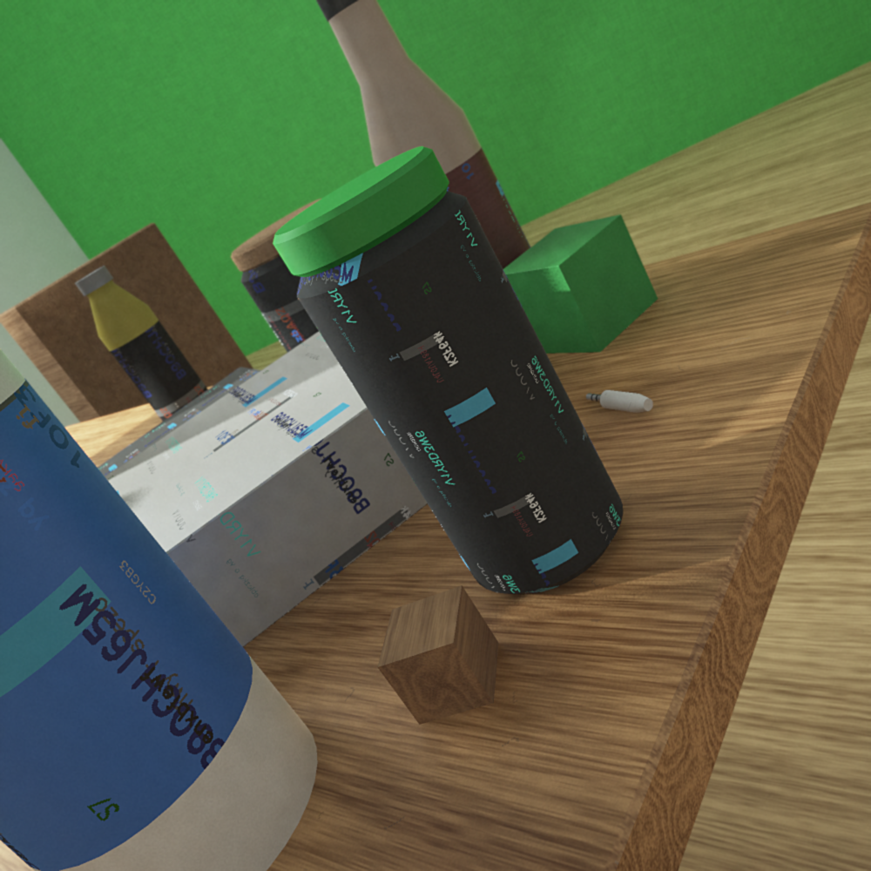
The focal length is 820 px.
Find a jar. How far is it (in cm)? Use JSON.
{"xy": [454, 373], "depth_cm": 25.5}
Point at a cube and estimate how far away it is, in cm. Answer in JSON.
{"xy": [440, 656], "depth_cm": 25.6}
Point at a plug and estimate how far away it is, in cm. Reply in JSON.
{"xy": [622, 401], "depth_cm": 37.3}
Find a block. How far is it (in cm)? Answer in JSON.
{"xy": [582, 285], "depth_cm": 43.7}
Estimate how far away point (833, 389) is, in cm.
34.8
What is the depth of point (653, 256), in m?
2.653
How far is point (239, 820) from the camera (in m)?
0.246
